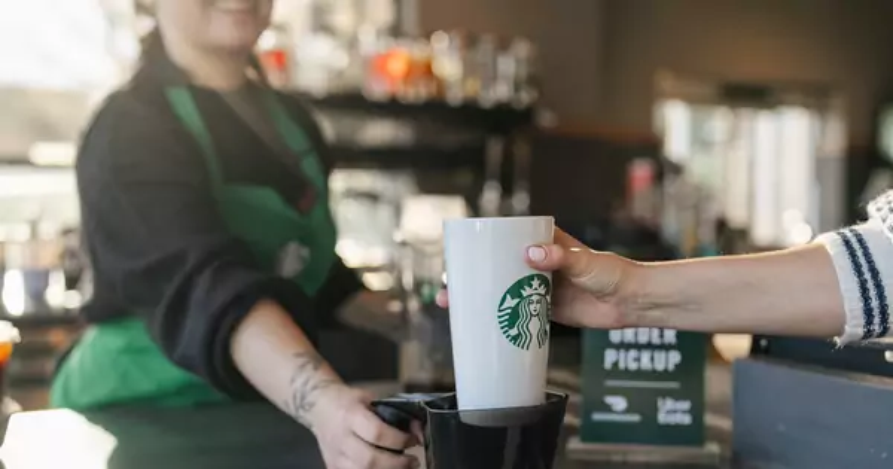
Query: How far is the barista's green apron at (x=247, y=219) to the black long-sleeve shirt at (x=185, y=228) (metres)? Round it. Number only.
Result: 0.3
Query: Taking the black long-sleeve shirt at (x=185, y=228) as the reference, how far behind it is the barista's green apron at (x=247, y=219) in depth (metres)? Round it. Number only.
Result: 0.3
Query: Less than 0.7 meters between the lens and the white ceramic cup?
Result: No
